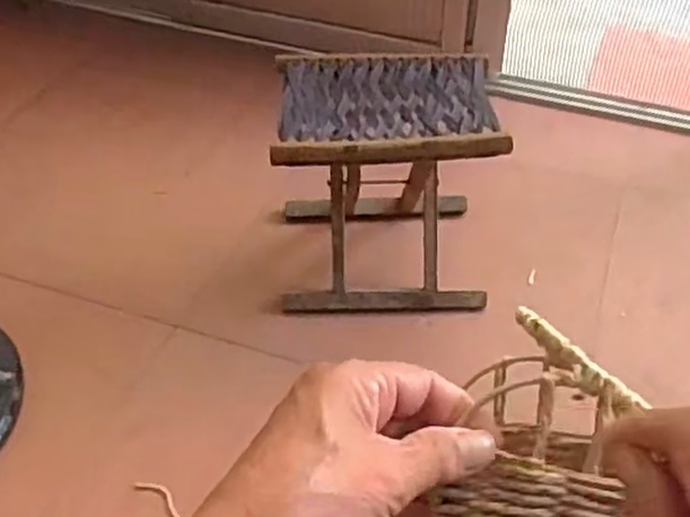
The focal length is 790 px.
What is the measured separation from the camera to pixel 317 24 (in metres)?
1.694

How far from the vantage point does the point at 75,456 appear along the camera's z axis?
1065 mm

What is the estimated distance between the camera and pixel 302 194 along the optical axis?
4.655ft

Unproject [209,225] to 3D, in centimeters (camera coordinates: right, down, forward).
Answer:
(-23.3, -5.7, 138.0)

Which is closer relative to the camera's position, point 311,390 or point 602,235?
point 311,390

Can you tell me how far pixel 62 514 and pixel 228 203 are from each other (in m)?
0.601

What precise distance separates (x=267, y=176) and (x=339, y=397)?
3.791 feet

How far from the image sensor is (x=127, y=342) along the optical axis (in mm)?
1166

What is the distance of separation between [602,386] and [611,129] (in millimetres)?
1252

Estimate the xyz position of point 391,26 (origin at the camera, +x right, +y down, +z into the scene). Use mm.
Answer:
(95, -476, 1628)

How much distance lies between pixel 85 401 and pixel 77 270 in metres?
0.259

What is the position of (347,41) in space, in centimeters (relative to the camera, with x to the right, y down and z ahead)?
(0.5, -46.1, 168.9)

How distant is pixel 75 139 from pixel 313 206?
1.785 ft

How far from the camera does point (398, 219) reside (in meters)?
1.349

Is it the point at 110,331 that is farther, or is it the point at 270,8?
the point at 270,8

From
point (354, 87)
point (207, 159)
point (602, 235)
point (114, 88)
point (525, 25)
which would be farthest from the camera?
point (525, 25)

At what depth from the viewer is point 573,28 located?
2.023 m

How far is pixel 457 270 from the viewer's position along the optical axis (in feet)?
4.129

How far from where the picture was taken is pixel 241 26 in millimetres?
1758

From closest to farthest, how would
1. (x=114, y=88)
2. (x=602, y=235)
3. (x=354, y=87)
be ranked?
1. (x=354, y=87)
2. (x=602, y=235)
3. (x=114, y=88)

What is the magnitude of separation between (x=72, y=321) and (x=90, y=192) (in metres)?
0.347

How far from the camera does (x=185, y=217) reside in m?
1.398

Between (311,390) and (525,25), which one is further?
(525,25)
